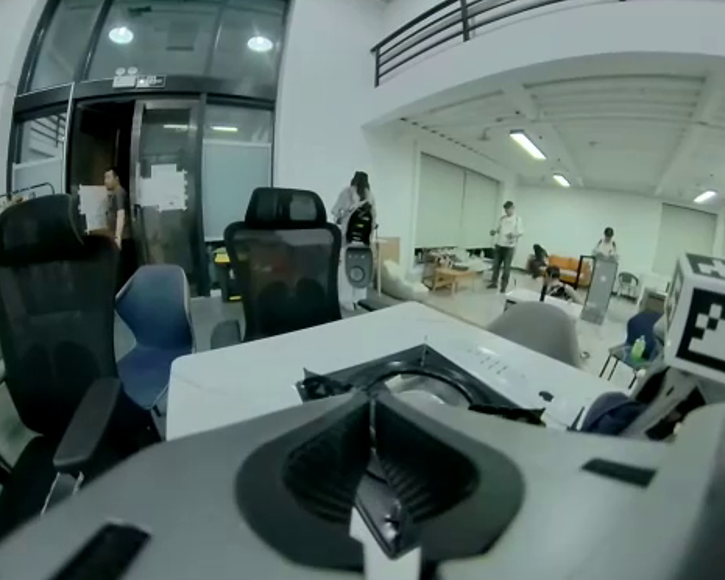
Of the stove at (413, 384) and the spot at pixel (212, 181), is the latter farther from the camera? True or false?
Answer: true
Of the spot at pixel (351, 220) and the spot at pixel (348, 89), is the latter farther from the camera? True or false?
Answer: true
Of the spot at pixel (393, 181) and the spot at pixel (382, 111), is the latter farther from the camera? True or false?
Answer: false
Of the spot at pixel (242, 376) and the spot at pixel (554, 128), is the latter farther from the camera? True or false?
Answer: true
